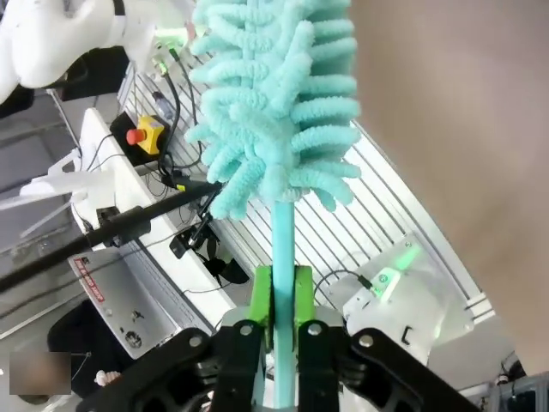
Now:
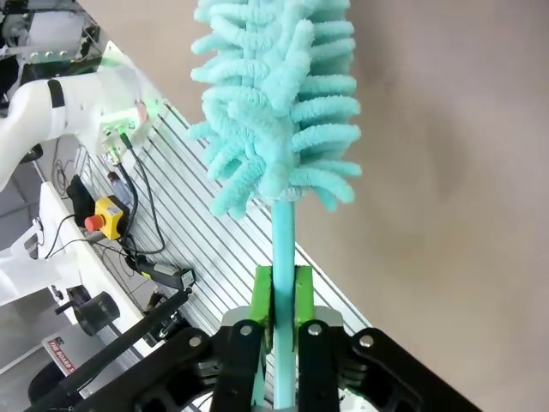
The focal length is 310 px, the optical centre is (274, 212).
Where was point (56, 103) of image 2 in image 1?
[117, 12]
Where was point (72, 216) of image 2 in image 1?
[113, 136]
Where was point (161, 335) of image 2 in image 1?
[191, 242]
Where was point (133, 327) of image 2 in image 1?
[167, 199]
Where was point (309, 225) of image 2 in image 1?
hidden
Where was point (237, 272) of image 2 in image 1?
hidden
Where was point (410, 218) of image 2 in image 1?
[422, 58]
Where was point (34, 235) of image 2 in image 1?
[71, 162]
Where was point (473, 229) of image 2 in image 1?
[477, 66]
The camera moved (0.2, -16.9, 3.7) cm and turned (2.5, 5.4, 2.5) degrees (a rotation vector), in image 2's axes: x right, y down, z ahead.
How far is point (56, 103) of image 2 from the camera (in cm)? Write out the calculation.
In image 1: (117, 12)
Lens distortion: too large to triangulate
Depth by eye ≈ 40.2 cm
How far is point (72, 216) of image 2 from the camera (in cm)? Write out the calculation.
In image 1: (113, 136)
Lens distortion: too large to triangulate
Depth by eye ≈ 68.5 cm
